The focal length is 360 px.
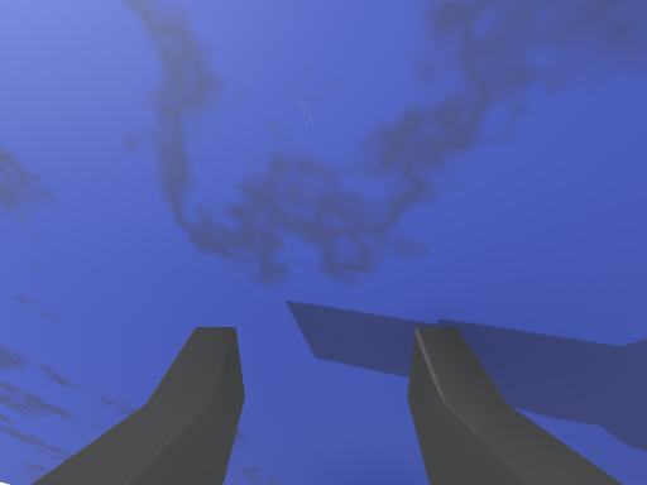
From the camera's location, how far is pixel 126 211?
8.7cm

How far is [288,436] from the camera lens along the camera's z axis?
15.3 cm

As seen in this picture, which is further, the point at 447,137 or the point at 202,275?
the point at 202,275

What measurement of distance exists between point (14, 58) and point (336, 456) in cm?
16.7

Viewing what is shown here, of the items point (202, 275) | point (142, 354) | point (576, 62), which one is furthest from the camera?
point (142, 354)

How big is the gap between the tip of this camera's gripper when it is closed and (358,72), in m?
0.065

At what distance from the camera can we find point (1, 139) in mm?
81

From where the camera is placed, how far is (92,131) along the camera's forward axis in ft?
0.244

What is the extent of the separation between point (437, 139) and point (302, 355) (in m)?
0.077

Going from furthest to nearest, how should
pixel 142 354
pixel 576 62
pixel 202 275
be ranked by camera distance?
1. pixel 142 354
2. pixel 202 275
3. pixel 576 62

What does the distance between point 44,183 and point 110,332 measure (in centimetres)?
6.3

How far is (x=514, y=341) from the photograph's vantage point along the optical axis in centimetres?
8.6

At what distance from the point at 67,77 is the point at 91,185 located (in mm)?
25

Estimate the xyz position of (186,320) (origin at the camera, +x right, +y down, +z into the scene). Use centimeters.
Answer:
(-4.3, 2.4, 11.2)

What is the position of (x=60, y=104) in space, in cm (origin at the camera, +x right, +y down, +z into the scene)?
(-5.2, -2.7, 7.2)

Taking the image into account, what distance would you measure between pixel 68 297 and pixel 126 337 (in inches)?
0.91

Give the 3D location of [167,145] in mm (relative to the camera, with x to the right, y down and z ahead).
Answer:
(-31, -19, 72)

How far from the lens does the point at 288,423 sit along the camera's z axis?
14.5cm

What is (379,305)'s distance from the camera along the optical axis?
0.290 ft

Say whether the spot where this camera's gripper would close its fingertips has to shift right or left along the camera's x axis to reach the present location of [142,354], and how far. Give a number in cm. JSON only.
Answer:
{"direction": "left", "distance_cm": 6.8}

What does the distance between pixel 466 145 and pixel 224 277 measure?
6.6cm

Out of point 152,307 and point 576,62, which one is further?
point 152,307

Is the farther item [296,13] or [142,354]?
[142,354]

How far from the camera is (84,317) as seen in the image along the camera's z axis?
0.126 metres

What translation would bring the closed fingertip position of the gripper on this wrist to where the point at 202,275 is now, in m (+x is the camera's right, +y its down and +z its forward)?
(-0.033, -0.021, 0.008)

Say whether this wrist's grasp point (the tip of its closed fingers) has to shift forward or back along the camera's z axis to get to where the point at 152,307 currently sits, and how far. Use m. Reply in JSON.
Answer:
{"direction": "forward", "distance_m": 0.023}

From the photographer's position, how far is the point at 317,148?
6.6 centimetres
